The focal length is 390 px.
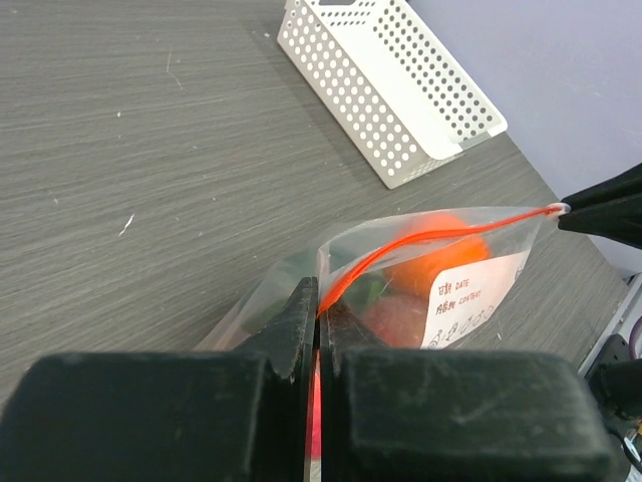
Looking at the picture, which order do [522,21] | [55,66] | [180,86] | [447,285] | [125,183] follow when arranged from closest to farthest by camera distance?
[447,285], [125,183], [55,66], [180,86], [522,21]

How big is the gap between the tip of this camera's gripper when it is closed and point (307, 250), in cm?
24.6

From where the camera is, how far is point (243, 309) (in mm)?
339

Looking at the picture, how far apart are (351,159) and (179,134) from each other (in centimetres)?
20.8

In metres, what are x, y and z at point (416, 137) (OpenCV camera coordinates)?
(0.106, -0.117, 0.436)

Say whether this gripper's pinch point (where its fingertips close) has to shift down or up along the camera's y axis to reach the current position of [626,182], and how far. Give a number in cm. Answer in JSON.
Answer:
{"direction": "up", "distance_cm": 5.5}

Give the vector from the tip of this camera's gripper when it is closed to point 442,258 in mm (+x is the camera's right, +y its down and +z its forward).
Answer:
(71, -8, 71)

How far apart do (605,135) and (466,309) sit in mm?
636

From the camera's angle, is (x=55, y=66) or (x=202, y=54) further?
(x=202, y=54)

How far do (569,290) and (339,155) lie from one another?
1.306ft

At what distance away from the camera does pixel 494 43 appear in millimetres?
746

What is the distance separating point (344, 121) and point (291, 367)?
474 millimetres

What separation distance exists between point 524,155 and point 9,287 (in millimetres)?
764

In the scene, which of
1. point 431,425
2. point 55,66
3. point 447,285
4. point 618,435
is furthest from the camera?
point 618,435

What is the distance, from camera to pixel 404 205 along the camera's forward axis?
0.502 m

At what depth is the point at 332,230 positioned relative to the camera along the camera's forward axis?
421 mm

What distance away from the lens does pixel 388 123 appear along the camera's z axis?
45.6cm

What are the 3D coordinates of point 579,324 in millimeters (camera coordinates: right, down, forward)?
(364, 116, 548)

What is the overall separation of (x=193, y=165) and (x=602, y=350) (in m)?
0.583

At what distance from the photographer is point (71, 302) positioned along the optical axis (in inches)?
11.25

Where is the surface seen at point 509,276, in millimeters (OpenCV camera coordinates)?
(126, 23, 262)

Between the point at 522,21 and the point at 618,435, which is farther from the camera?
the point at 522,21

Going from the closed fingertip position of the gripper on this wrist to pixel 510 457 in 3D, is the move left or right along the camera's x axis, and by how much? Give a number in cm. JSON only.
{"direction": "right", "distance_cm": 1.7}

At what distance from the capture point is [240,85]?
0.471m

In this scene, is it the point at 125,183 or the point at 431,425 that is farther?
the point at 125,183

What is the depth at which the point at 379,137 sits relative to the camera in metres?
0.475

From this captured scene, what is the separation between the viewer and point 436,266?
0.715 ft
